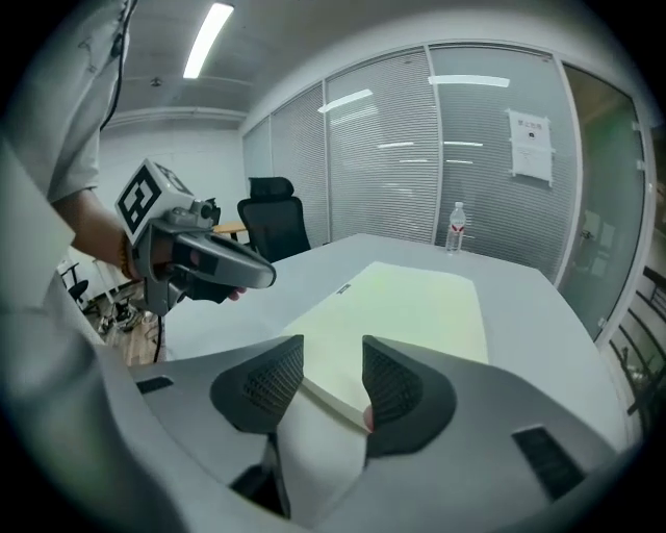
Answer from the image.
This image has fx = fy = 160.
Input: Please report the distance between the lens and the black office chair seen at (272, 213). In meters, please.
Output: About 0.975m.
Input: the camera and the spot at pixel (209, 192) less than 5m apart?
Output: Yes.
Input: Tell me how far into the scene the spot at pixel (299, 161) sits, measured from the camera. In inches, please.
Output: About 68.3in.
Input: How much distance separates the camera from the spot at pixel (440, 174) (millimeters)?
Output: About 930mm.
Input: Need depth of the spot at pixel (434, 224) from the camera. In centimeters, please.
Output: About 108.4cm.
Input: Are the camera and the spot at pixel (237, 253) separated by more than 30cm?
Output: No.
